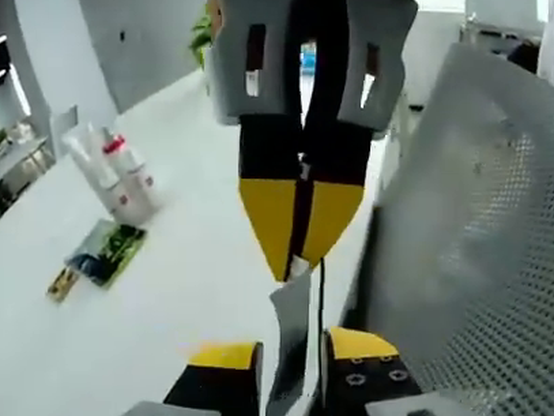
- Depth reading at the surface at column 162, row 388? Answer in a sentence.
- Looking through the camera, the surface at column 162, row 388 is about 0.223 m away.
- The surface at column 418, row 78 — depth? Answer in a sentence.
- The surface at column 418, row 78 appears at a camera distance of 1.960 m.
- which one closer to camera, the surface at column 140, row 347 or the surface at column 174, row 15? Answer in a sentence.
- Out of the surface at column 140, row 347 and the surface at column 174, row 15, closest to the camera is the surface at column 140, row 347.
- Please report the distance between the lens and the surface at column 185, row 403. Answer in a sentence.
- Looking through the camera, the surface at column 185, row 403 is about 0.064 m away.
